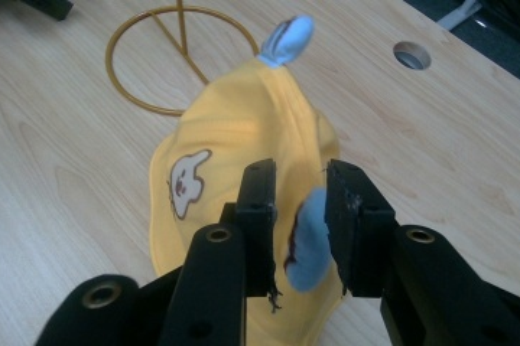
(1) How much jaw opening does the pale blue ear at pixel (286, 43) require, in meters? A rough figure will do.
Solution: I'd say 0.02 meters.
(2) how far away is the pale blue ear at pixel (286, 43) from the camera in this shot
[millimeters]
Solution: 173 millimeters or so.
